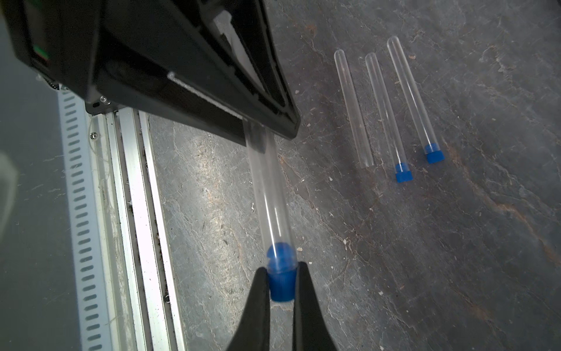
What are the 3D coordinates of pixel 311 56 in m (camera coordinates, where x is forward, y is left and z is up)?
(0.272, -0.049, 0.147)

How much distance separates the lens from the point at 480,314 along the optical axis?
214mm

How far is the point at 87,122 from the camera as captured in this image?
0.283 meters

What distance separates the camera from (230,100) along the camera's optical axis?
79 mm

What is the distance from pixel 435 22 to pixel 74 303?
1.920 ft

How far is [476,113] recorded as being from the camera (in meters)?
0.244

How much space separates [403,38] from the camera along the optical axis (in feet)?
0.867

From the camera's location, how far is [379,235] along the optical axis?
0.763 ft

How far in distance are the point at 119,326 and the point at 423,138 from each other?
0.429 metres

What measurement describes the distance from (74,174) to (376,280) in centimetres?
41.5

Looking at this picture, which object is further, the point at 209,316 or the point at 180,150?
the point at 180,150

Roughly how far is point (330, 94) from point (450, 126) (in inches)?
5.98

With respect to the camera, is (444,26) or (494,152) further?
(444,26)

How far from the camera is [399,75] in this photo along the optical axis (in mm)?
253

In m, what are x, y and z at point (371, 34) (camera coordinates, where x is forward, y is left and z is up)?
(0.269, -0.131, 0.173)

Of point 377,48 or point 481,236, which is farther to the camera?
point 377,48

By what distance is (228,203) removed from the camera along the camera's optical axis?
0.252 m
